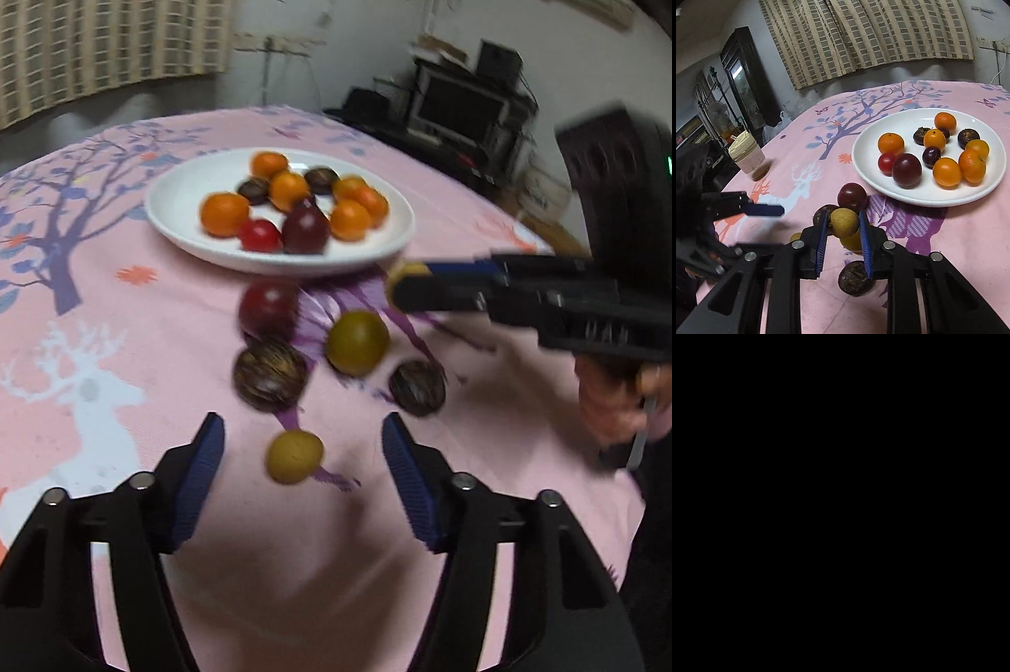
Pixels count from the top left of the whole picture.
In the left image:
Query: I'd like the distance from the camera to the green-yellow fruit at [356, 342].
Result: About 6.9 in
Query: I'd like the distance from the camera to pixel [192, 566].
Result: About 4.1 in
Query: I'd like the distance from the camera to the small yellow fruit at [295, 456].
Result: About 5.2 in
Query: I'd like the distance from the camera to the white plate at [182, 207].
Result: About 10.4 in
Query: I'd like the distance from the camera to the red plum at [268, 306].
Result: About 6.9 in
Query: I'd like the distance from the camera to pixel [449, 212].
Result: About 15.1 in
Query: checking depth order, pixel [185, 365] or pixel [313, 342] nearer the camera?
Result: Pixel [185, 365]
